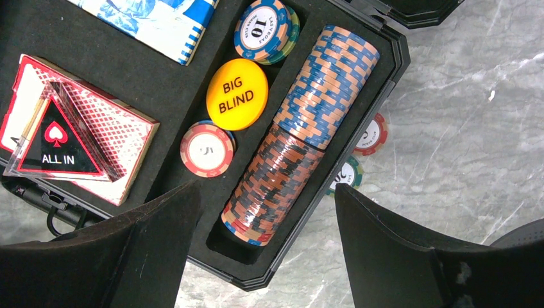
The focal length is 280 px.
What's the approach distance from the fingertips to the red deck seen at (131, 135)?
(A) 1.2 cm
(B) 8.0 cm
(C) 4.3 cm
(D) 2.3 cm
(C) 4.3 cm
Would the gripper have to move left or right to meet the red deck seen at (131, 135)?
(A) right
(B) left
(B) left
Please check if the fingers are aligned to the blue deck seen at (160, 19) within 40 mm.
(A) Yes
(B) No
(B) No
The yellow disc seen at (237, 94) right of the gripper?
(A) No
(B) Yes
(A) No
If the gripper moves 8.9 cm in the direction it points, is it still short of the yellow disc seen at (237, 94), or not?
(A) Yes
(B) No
(B) No
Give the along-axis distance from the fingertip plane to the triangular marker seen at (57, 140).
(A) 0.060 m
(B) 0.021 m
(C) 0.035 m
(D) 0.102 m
(C) 0.035 m
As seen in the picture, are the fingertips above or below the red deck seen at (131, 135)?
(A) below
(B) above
(A) below
